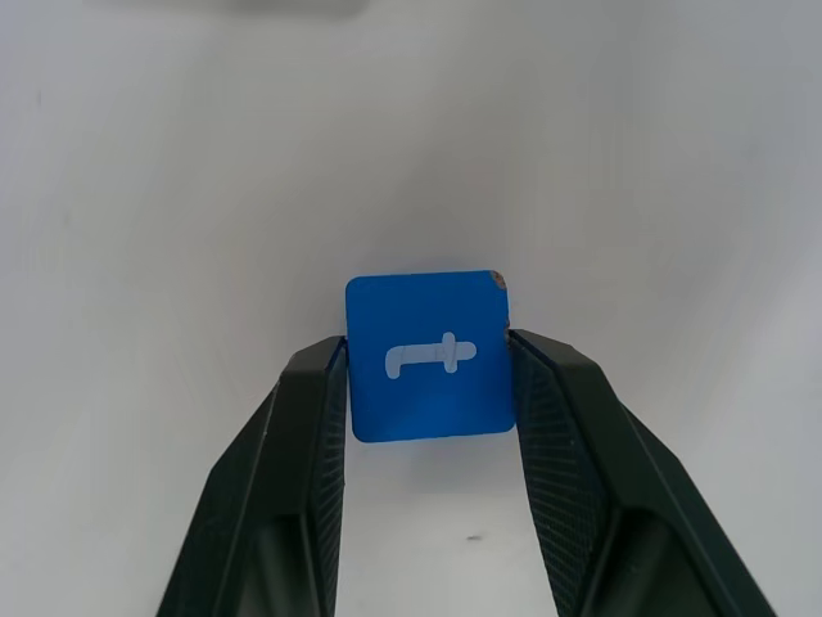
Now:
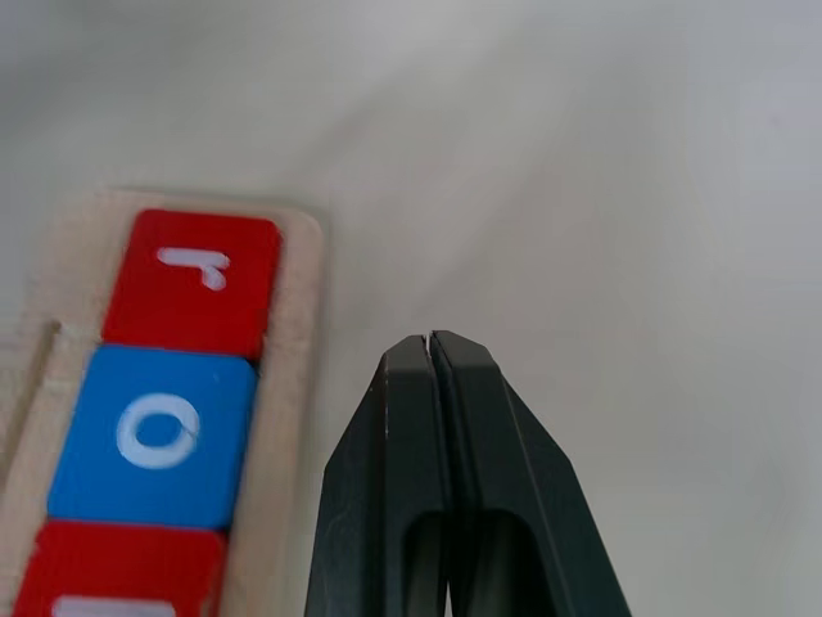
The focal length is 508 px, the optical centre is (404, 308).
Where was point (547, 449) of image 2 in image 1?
on the gripper
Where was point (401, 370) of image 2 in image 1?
on the gripper
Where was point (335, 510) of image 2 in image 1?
on the gripper
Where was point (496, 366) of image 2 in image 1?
on the gripper
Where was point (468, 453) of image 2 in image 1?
on the gripper
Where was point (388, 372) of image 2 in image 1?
on the gripper
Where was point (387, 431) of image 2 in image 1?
on the gripper
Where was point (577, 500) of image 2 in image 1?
on the gripper
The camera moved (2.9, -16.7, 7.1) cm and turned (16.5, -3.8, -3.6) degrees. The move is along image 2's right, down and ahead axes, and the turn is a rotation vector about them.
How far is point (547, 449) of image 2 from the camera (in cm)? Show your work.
Match in image 1: it moves with the camera, so can't triangulate
Depth ≈ 6.7 cm
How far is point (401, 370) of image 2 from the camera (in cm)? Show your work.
Match in image 1: it moves with the camera, so can't triangulate
Depth ≈ 7.5 cm
